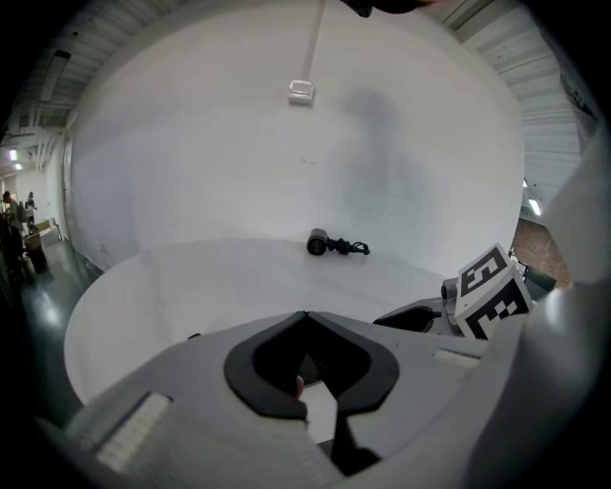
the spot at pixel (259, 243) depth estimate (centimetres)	52.1
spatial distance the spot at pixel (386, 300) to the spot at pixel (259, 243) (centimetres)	44.6
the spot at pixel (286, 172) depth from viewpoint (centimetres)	50.5
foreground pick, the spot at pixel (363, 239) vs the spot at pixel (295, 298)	spot at pixel (295, 298)
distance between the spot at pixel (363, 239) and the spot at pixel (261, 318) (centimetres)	51.2
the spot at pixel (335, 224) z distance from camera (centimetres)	57.0
